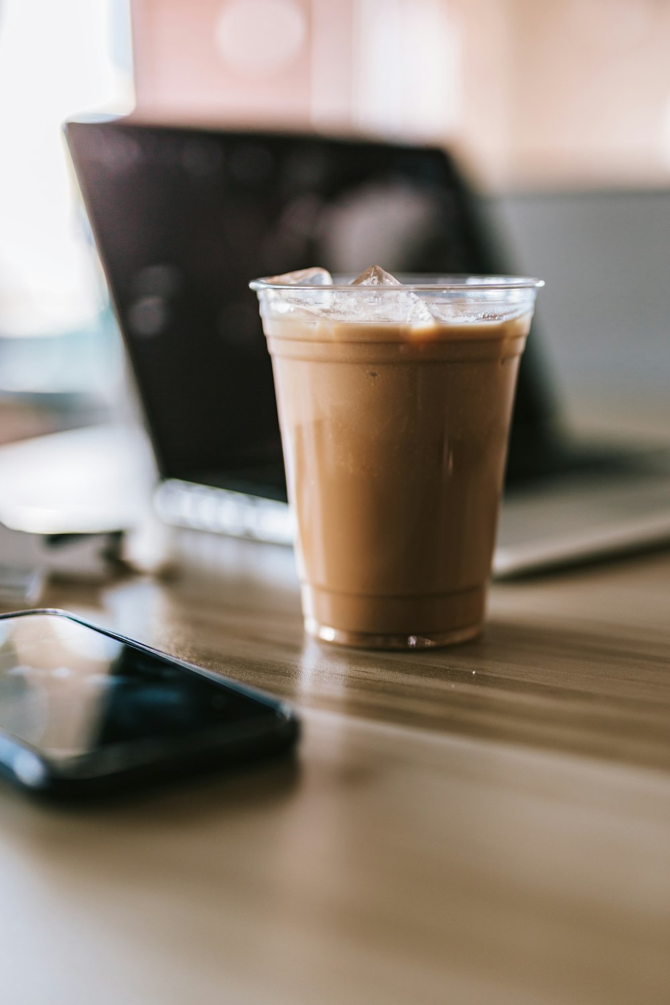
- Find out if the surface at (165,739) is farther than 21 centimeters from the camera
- Yes.
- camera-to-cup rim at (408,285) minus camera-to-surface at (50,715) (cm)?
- I'd say 10.6 centimeters.
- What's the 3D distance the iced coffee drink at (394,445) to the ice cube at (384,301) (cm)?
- The distance is about 4.8 centimeters.
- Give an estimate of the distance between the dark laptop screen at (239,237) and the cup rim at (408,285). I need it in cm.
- I get 27.3 centimeters.
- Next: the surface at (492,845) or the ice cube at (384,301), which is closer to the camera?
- the surface at (492,845)
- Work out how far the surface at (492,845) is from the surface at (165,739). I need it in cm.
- I'd say 9.1 centimeters.
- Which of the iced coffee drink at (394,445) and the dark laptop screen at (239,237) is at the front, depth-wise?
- The iced coffee drink, it seems.
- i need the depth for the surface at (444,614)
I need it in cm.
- 53.6 centimeters.
